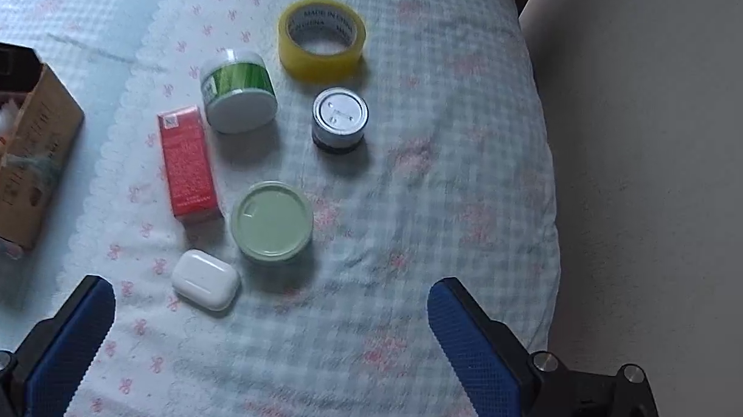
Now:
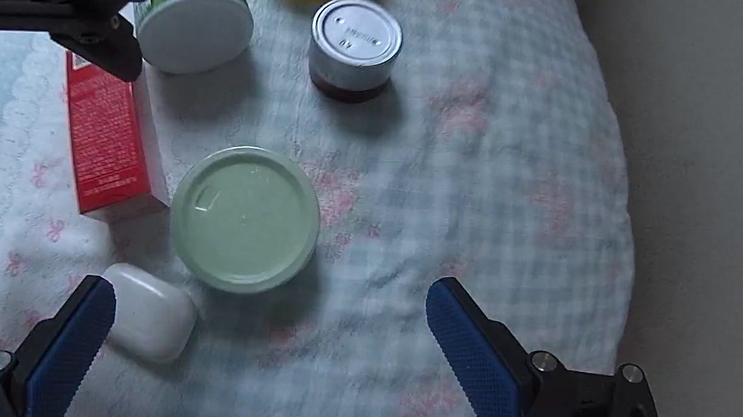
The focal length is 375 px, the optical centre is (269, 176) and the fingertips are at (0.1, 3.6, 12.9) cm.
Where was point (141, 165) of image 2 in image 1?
[212, 190]
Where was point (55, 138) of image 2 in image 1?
[145, 170]
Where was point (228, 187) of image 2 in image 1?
[263, 204]
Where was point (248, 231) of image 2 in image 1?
[273, 228]
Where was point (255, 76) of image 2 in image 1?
[278, 136]
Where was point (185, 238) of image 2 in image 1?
[238, 232]
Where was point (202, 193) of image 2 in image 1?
[248, 206]
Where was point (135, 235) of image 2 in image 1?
[202, 233]
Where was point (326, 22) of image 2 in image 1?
[321, 106]
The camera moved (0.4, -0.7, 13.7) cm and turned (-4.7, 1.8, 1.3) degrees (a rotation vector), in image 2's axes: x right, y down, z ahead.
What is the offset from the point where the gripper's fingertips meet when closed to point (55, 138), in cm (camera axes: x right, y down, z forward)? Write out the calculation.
Same point in image 1: (145, 170)
Lens distortion: too large to triangulate
Depth ≈ 21.2 cm
Right of the camera ≈ -13.7 cm
Down from the camera ≈ -2.4 cm
Offset = (right, down, depth) - fingertips = (-13.7, -2.4, 21.2) - (0.1, 3.6, 12.9) = (-13.8, -6.0, 8.3) cm
Between the fingers? no
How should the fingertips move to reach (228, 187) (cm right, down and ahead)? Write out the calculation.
Same point in image 1: (263, 204)
Lens distortion: small
Corrected for the turn = (263, 204) rotated by (4.7, -1.8, -1.3) degrees = (252, 173)
Shift in x = 252 - 228 = 24 px
Pixels from centre = 252 - 269 = -17 px
Depth = (focal length * move right - pixels from centre * move ahead) / shift = (375 * 0.4 - (-17) * 13.7) / 24 = (150 - (-232.9)) / 24 = 382.9 / 24 = 16.0 cm
Right of the camera = (x - centre x) * depth / focal length = (228 - 269) * 16.0 / 375 = -1.7 cm
Down from the camera = (y - centre y) * depth / focal length = (187 - 176) * 16.0 / 375 = 0.5 cm
Offset = (right, down, depth) - fingertips = (-1.7, 0.5, 16.0) - (0.1, 3.6, 12.9) = (-1.8, -3.1, 3.1) cm
Between the fingers? no
